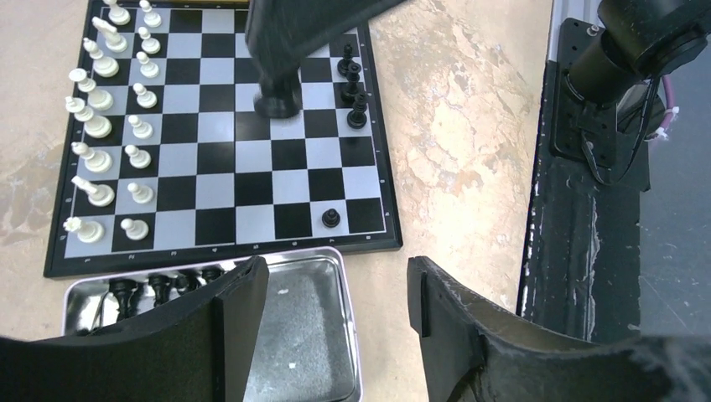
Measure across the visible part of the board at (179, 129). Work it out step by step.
Physical size ≈ 28.3 cm
Endpoints: (66, 139), (382, 113)
Size in the image = sqrt((382 - 66)^2 + (139 - 113)^2) = 317 px
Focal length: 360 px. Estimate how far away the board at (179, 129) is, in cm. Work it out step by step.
Depth = focal length * physical size / size in the image = 360 * 28.3 / 317 = 32.1 cm
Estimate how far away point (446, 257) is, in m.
0.335
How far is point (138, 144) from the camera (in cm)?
31.3
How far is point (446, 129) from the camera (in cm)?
38.2
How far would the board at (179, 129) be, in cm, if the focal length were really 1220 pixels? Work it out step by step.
Depth = focal length * physical size / size in the image = 1220 * 28.3 / 317 = 108.9 cm
